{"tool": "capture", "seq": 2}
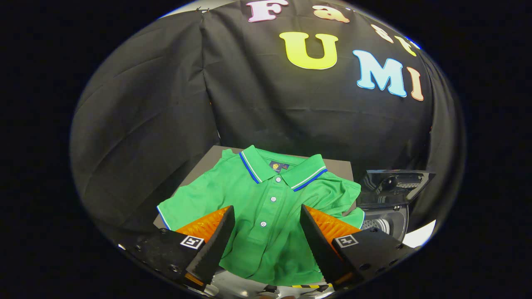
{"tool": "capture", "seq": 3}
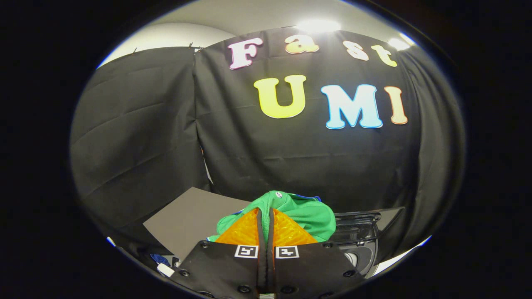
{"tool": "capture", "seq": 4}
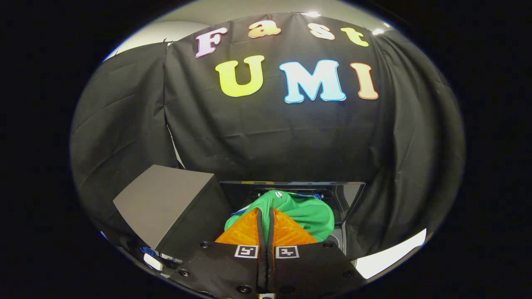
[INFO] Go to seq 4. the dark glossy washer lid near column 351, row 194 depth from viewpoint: 10.8 inches.
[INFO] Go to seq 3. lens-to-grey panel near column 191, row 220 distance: 12.4 inches.
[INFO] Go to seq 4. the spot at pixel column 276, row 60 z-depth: 24.2 inches.
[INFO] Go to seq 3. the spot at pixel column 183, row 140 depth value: 32.0 inches.
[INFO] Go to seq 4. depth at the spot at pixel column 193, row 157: 37.0 inches.
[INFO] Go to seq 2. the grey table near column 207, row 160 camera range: 13.7 inches.
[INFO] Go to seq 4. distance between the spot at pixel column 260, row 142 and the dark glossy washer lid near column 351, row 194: 26.3 inches.
